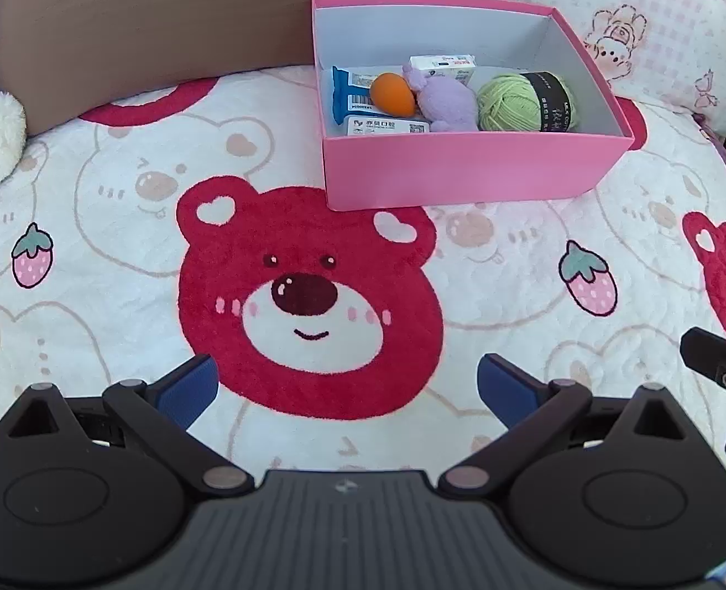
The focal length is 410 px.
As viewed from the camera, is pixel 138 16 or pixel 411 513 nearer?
pixel 411 513

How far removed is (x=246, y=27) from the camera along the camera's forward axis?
0.368 meters

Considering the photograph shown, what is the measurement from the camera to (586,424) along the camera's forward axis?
8.6cm

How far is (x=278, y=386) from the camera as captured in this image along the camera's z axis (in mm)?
321

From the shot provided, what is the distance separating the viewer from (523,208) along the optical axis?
1.305ft

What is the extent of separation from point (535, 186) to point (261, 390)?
313 millimetres

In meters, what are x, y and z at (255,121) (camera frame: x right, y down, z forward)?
(-0.117, -0.188, 0.410)

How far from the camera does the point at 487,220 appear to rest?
39.2cm

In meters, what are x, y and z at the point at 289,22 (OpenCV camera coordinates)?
(-0.078, -0.294, 0.373)

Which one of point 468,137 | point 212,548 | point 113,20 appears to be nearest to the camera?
point 212,548

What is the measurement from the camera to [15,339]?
0.309 meters

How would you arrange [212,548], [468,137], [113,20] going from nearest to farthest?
[212,548]
[468,137]
[113,20]

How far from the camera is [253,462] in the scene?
0.966ft

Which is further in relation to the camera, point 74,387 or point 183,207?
point 183,207

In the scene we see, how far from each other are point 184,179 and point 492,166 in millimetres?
300

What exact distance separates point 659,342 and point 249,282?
1.354ft

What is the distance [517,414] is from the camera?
0.113 m

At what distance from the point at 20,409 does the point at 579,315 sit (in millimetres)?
408

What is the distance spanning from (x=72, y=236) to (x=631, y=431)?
0.471 m

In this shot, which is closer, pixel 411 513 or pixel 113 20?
pixel 411 513

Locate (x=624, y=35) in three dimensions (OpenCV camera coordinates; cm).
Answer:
(35.4, -33.0, 38.2)

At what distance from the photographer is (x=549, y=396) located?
101 millimetres

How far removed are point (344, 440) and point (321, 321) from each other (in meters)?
0.101
